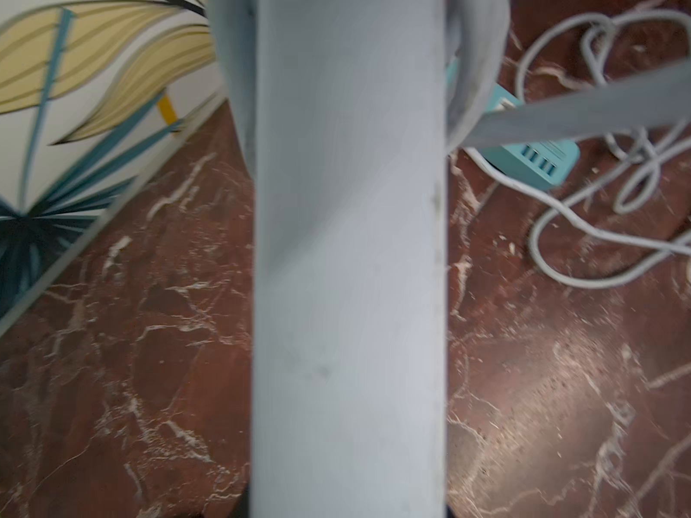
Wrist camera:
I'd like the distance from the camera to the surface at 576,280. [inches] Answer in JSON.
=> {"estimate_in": 11.5}
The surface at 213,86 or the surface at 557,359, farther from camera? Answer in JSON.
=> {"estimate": "surface at 213,86"}
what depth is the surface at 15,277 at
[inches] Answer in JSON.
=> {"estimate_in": 14.6}
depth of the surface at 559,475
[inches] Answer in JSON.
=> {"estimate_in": 11.1}
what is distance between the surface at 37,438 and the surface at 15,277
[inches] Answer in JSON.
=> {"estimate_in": 7.6}
